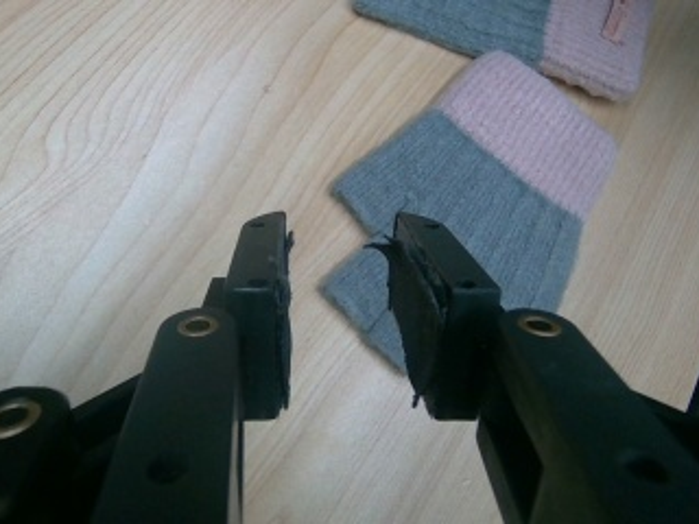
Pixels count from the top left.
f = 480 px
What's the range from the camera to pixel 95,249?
Roughly 16.9 centimetres
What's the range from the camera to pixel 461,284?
Roughly 8.3 centimetres
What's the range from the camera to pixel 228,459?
Roughly 5.1 centimetres
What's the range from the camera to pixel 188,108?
Roughly 19.6 centimetres
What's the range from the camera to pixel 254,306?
Roughly 8.1 centimetres
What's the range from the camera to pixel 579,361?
Roughly 7.1 centimetres
